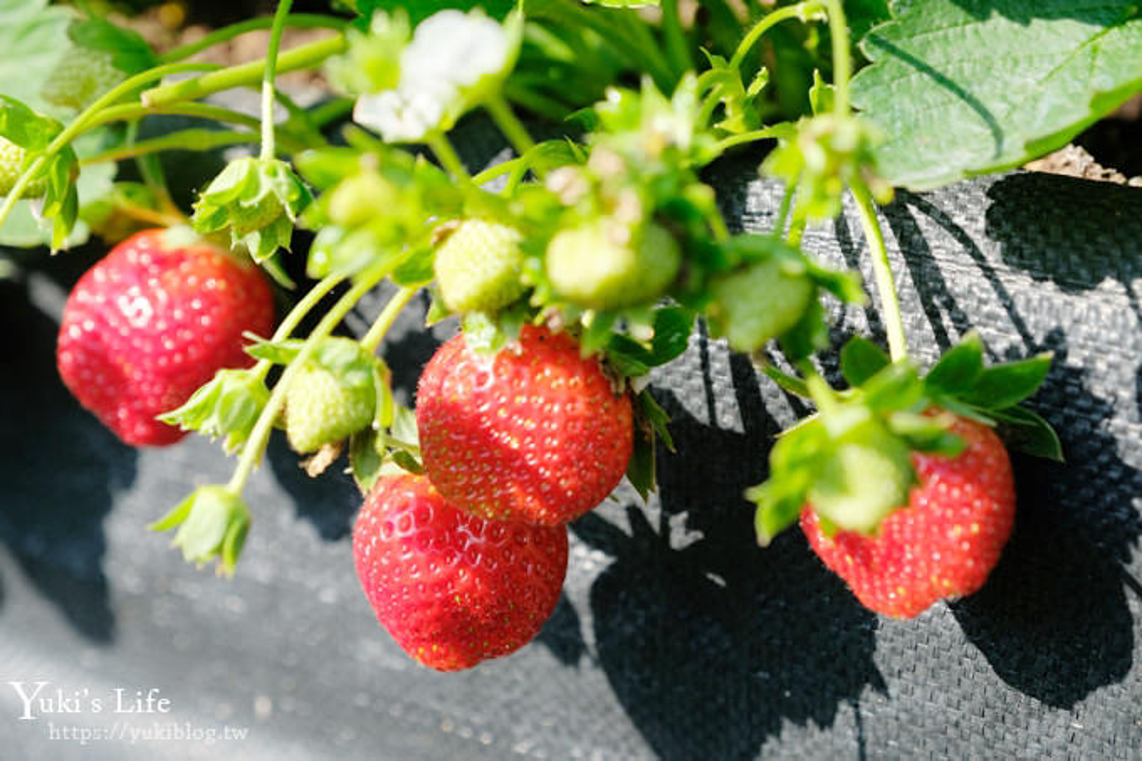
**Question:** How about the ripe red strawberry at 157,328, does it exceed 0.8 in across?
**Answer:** yep

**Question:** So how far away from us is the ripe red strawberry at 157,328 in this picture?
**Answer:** about 0.290 m

